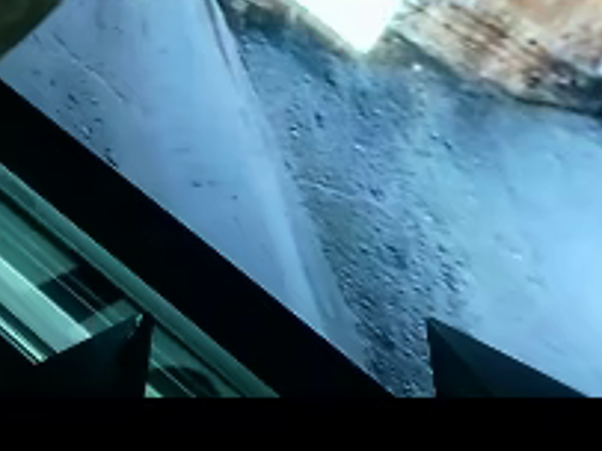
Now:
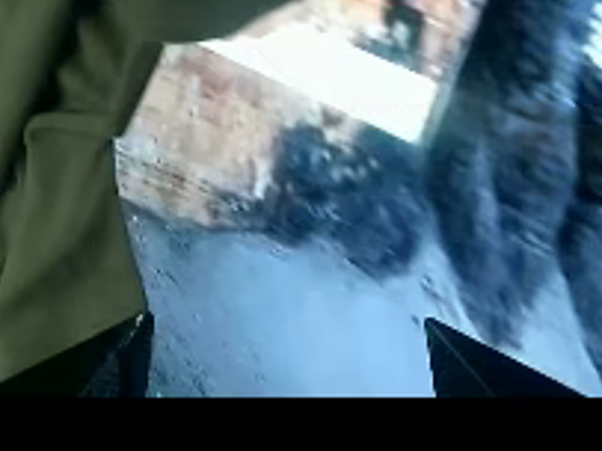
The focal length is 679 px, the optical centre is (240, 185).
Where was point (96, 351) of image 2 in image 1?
on the gripper
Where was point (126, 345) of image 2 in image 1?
on the gripper
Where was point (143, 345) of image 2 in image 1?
on the gripper
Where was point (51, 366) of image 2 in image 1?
on the gripper
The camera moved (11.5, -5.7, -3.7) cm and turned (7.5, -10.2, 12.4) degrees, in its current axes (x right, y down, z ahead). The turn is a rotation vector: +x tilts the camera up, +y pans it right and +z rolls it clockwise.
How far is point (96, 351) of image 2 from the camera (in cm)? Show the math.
Same point in image 1: it moves with the camera, so can't triangulate
Estimated depth ≈ 16.2 cm
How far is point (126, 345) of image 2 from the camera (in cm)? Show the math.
Same point in image 1: it moves with the camera, so can't triangulate
Estimated depth ≈ 17.1 cm
